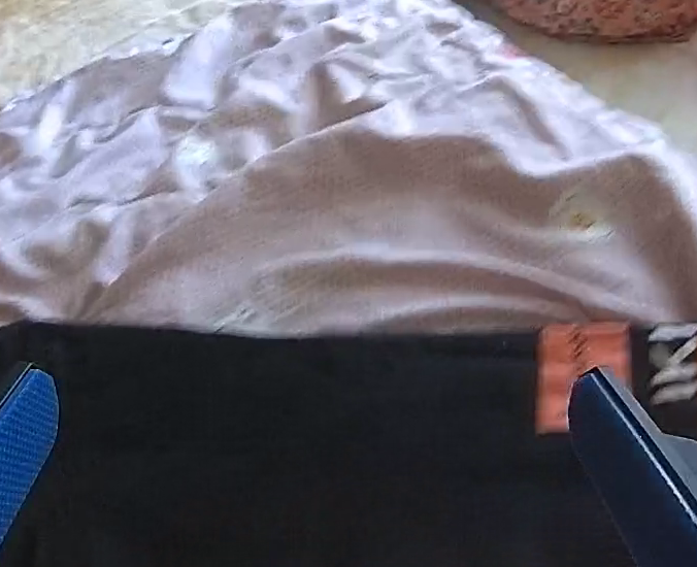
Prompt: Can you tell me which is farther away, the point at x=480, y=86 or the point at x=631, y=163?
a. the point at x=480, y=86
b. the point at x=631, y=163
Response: a

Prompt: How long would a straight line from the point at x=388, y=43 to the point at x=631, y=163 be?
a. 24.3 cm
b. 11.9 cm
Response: a

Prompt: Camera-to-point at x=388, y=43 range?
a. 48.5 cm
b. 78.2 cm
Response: a

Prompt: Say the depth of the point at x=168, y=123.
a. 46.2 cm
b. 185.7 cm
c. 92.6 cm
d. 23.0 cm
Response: a

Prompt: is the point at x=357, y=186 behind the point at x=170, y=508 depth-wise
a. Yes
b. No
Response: a

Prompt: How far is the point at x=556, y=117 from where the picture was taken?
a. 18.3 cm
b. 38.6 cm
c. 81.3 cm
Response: b

